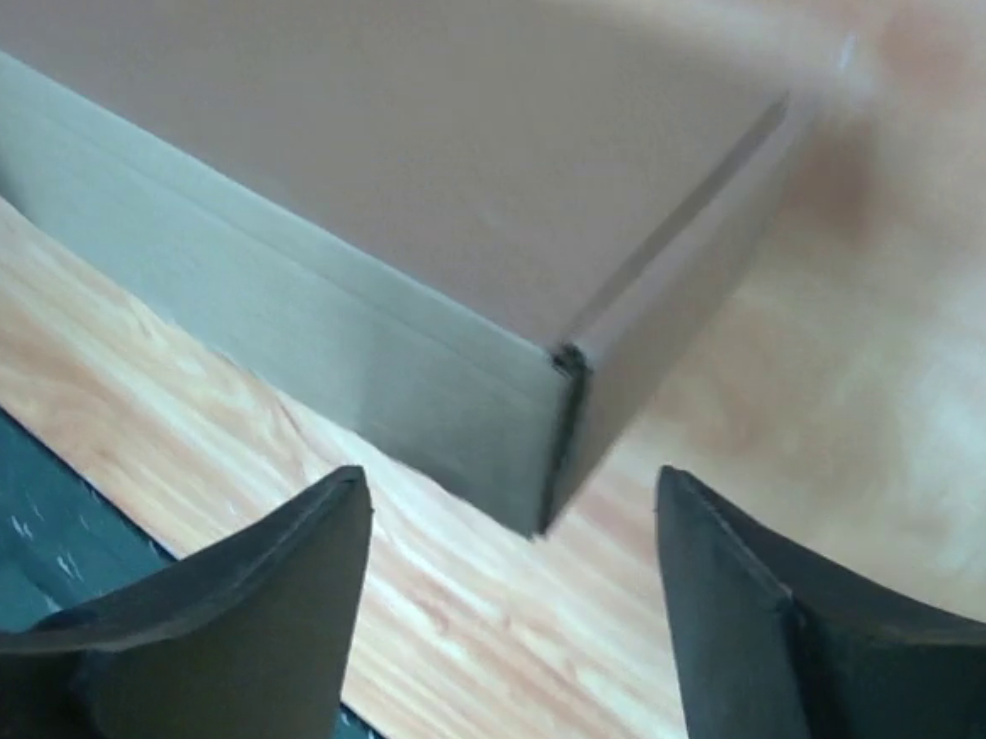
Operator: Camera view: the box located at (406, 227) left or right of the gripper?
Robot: left
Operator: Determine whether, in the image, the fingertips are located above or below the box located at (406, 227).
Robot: The fingertips appear below the box located at (406, 227) in the image.
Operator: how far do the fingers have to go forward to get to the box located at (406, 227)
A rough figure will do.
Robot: The box located at (406, 227) is 1 centimetre ahead.
